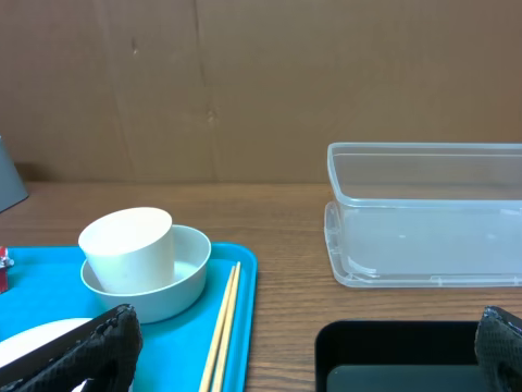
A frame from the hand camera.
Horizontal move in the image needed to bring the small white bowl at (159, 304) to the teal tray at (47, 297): left.
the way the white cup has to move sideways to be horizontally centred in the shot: right.
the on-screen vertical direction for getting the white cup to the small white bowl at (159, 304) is down
